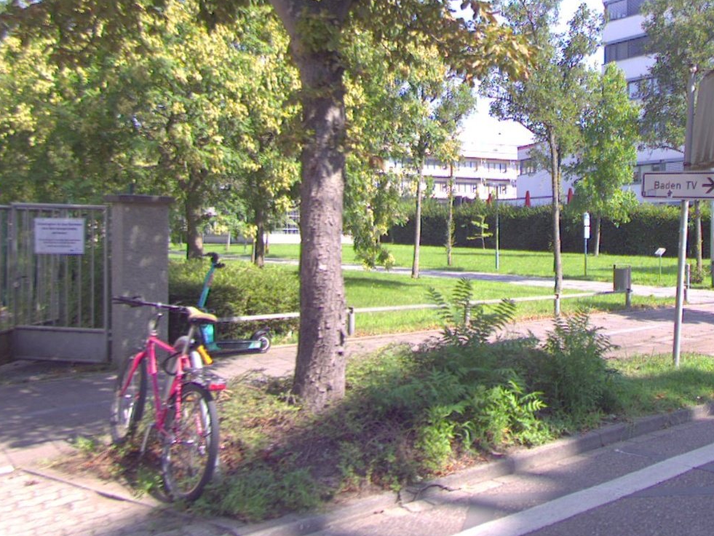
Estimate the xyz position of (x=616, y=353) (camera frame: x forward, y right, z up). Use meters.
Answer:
(8.79, 3.25, -1.03)

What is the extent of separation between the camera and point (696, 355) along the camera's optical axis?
8.40 m

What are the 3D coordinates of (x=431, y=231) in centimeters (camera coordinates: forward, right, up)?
(6173, 651, 300)

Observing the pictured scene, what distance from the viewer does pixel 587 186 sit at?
38.3m

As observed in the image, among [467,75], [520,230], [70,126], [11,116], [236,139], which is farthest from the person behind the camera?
[520,230]

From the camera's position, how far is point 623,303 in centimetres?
1420

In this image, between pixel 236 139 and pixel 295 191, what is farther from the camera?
pixel 236 139

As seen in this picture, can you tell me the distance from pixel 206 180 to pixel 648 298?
373 inches

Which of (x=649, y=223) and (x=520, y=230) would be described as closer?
(x=649, y=223)

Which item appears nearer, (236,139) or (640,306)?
(640,306)

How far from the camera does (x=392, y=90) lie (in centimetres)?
1375

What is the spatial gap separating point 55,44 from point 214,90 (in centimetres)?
397

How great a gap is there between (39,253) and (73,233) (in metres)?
1.38

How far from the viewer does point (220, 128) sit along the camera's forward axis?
1078 centimetres

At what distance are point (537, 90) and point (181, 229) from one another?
8916 millimetres

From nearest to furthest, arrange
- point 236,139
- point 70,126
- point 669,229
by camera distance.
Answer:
point 70,126 → point 236,139 → point 669,229

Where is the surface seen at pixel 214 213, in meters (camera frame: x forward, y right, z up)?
(11.47, -2.16, 0.81)

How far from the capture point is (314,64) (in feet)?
16.8

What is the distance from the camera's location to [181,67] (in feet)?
33.3

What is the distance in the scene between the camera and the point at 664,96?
68.2 ft

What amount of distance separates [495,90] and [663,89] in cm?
812

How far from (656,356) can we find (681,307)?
21.1ft

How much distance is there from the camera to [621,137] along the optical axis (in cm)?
3745
